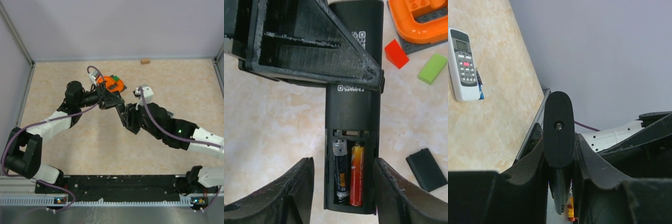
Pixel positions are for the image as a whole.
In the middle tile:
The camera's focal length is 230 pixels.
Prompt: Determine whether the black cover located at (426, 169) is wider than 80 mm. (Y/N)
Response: N

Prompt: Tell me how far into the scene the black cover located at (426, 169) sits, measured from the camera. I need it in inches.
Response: Approx. 13.9 in

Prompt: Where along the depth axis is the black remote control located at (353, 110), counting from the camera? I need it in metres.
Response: Approx. 0.160 m

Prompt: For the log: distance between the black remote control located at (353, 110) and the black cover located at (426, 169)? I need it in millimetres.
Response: Approx. 237 mm

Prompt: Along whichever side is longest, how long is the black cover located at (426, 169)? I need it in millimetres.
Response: Approx. 61 mm

